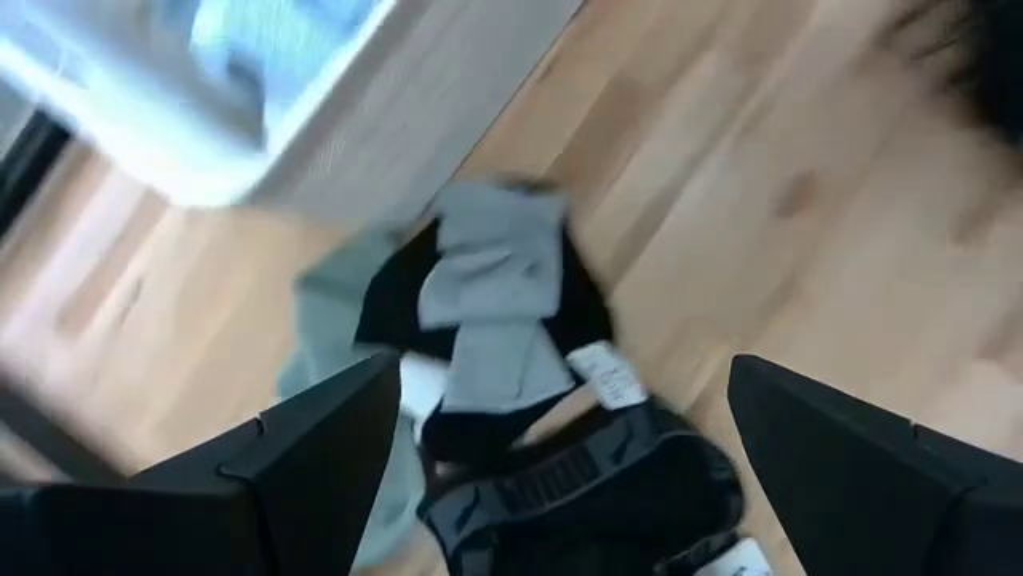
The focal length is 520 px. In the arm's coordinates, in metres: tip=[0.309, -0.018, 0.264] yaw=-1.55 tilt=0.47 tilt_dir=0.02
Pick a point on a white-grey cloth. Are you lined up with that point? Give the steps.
White-grey cloth: at (491, 287)
Going straight down, the gripper lands at: (531, 363)
Offset right in the image ≈ -0.026 m
Offset up in the image ≈ 0.050 m
Image right, in the arm's axes = (cos(yaw), sin(yaw)) = (cos(-1.55), sin(-1.55)) = (0.021, -1.000)
Image up, in the arm's axes = (-sin(yaw), cos(yaw)) = (1.000, 0.021)
Move = offset right · image right + offset up · image up = -0.026 · (0.021, -1.000) + 0.050 · (1.000, 0.021) = (0.049, 0.027) m
Goal = tip + move = (0.309, -0.018) + (0.049, 0.027) = (0.358, 0.009) m
Length of the move = √(0.049² + 0.027²) = 0.056 m
Lined up (within 0.02 m)? 0.056 ≥ 0.02, so no
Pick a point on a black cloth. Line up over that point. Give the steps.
Black cloth: at (467, 439)
Going straight down, the gripper lands at: (531, 363)
Offset right in the image ≈ -0.042 m
Offset up in the image ≈ -0.050 m
Image right, in the arm's axes = (cos(yaw), sin(yaw)) = (cos(-1.55), sin(-1.55)) = (0.021, -1.000)
Image up, in the arm's axes = (-sin(yaw), cos(yaw)) = (1.000, 0.021)
Move = offset right · image right + offset up · image up = -0.042 · (0.021, -1.000) + (-0.050) · (1.000, 0.021) = (-0.051, 0.041) m
Goal = tip + move = (0.309, -0.018) + (-0.051, 0.041) = (0.258, 0.023) m
Length of the move = √((-0.051)² + 0.041²) = 0.065 m
Lined up before moving (within 0.02 m)? 0.065 ≥ 0.02, so no
